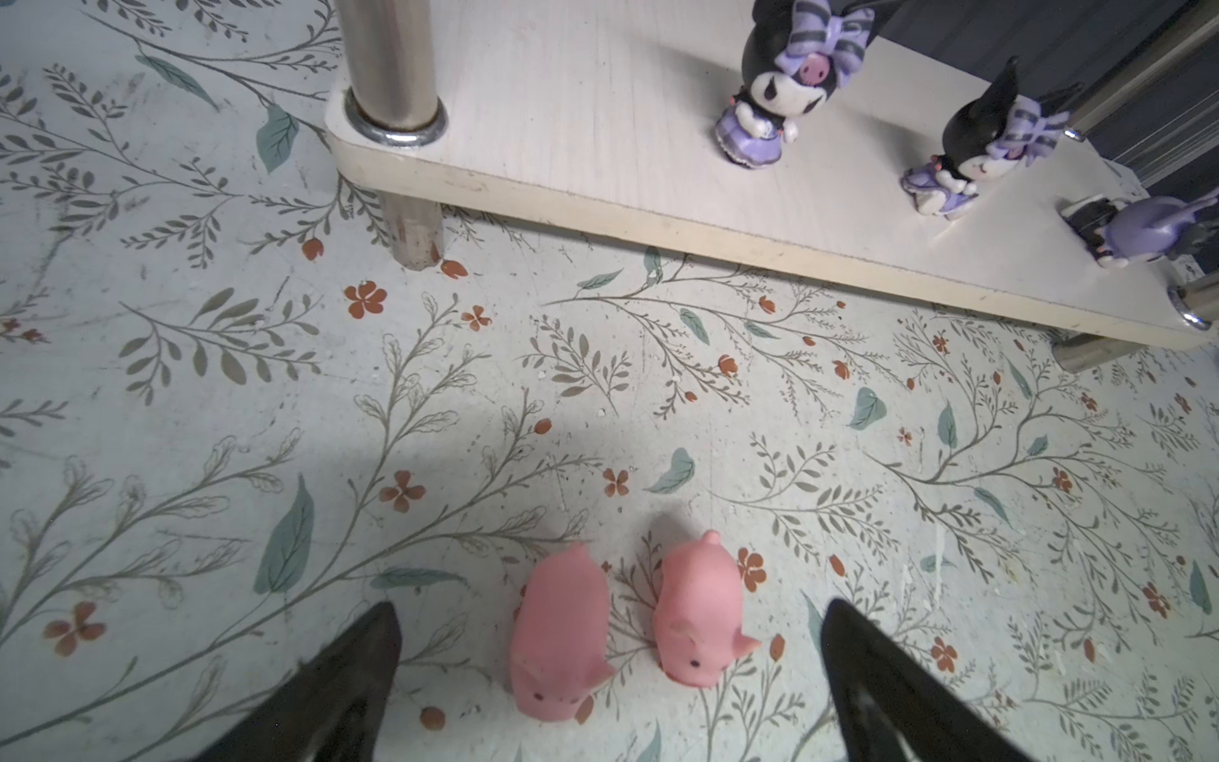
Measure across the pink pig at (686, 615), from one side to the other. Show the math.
Physical span ≈ 3.3 cm
Edges: (653, 625), (742, 599)
Span in pixels = sqrt((742 - 653)^2 + (625 - 599)^2) = 93 px
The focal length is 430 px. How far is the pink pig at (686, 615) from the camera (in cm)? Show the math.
Depth = focal length * physical span / span in pixels = 430 * 3.3 / 93 = 15.3 cm
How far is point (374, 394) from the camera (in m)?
0.168
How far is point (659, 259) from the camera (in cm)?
24.1
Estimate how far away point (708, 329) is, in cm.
23.2
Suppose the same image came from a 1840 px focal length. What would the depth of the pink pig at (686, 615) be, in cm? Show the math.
Depth = focal length * physical span / span in pixels = 1840 * 3.3 / 93 = 65.3 cm
